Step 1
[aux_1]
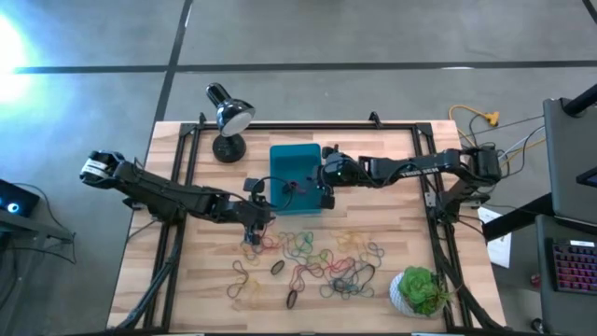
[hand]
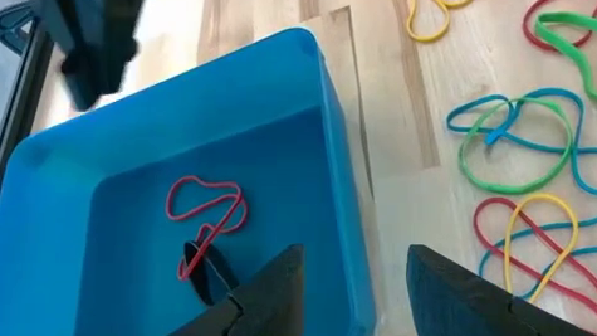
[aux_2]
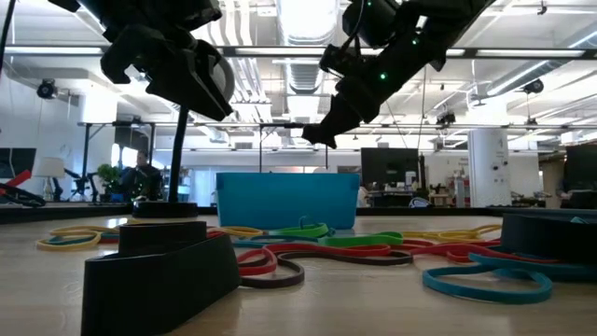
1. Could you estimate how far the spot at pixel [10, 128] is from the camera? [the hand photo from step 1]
43.4 centimeters
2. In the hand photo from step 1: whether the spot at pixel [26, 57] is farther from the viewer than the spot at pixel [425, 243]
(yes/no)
yes
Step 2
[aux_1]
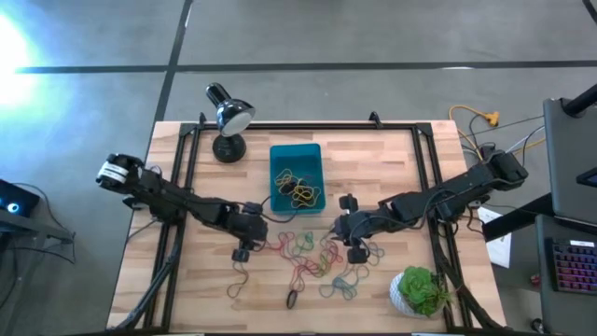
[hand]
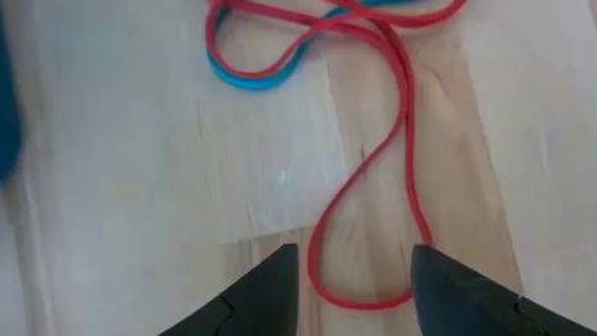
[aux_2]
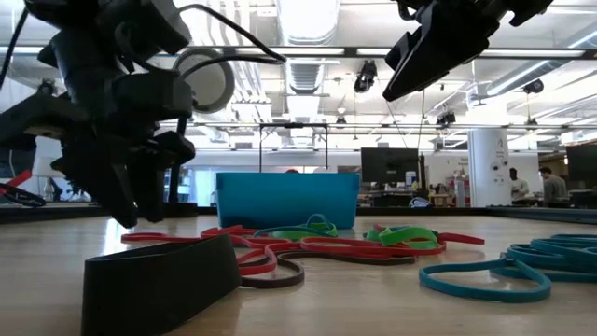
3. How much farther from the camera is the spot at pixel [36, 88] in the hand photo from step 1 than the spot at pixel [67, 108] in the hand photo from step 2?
33.9 centimeters
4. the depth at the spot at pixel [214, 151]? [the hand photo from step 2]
12.5 centimeters
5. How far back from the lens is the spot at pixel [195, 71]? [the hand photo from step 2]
12.9 centimeters
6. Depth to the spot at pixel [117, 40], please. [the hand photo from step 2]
13.2 centimeters
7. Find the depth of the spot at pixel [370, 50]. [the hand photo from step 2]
12.8 centimeters
